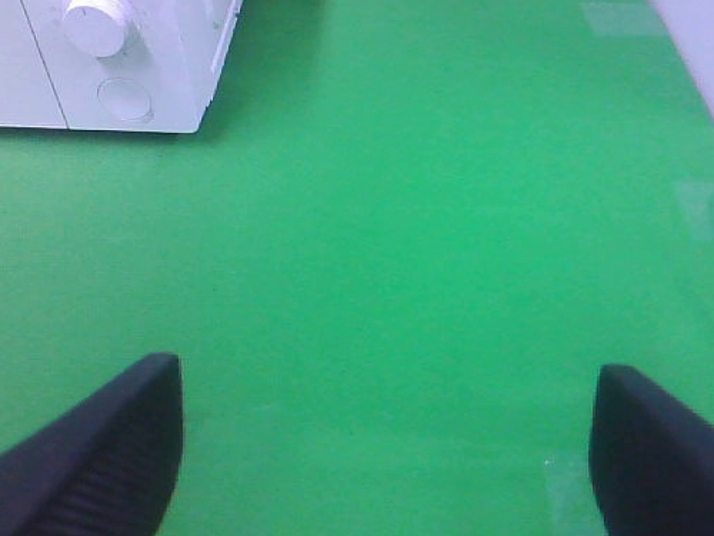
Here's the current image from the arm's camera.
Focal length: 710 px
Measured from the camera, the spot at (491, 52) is 60 centimetres away.
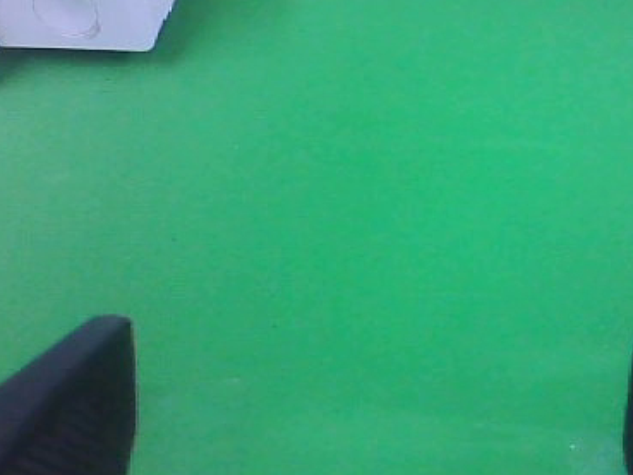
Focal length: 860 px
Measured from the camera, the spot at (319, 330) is 40 centimetres away.
